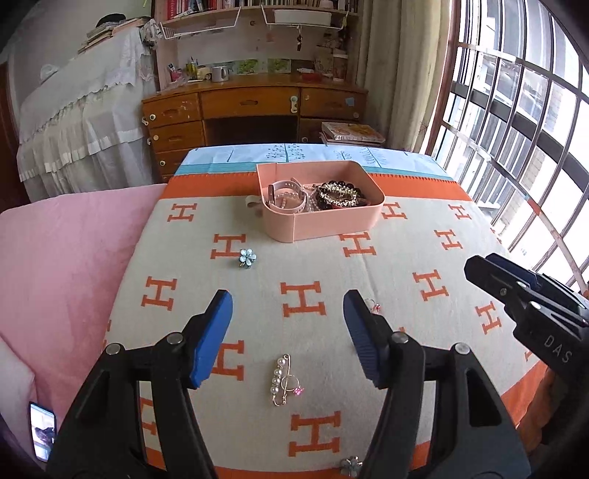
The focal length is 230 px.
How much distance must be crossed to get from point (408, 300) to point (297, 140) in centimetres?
107.3

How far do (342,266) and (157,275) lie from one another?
24.0 cm

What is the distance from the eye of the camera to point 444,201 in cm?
38.5

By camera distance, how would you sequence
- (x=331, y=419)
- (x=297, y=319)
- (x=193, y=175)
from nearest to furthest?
(x=331, y=419)
(x=297, y=319)
(x=193, y=175)

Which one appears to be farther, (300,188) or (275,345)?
(300,188)

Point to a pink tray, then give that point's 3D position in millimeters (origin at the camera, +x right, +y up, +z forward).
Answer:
(320, 221), at (41, 12, 287)

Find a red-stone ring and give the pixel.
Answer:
[374, 306]

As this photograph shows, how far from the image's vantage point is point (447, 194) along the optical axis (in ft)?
1.324

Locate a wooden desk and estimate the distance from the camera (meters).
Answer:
[254,107], 0.994 meters

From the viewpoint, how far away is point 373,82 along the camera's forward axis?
3.038 feet

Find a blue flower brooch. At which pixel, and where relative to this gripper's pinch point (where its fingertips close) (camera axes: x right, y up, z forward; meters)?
(247, 258), offset (-0.050, 0.002, 0.136)

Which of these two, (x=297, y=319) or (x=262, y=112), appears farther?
(x=262, y=112)

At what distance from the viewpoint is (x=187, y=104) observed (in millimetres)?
938

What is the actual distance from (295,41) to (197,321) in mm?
1683

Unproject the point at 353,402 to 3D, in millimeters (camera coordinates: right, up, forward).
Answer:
(61, -161, 161)

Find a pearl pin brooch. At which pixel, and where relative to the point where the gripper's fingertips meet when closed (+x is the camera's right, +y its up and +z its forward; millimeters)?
(282, 380), offset (-6, -105, 48)

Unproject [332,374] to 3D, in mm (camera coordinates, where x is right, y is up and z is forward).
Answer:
(42, -138, 183)

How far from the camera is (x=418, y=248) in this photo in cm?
29.6

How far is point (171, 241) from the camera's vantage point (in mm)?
296

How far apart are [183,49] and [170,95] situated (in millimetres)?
615

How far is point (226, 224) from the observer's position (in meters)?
0.323

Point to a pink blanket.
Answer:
(66, 258)

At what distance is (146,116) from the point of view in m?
0.933
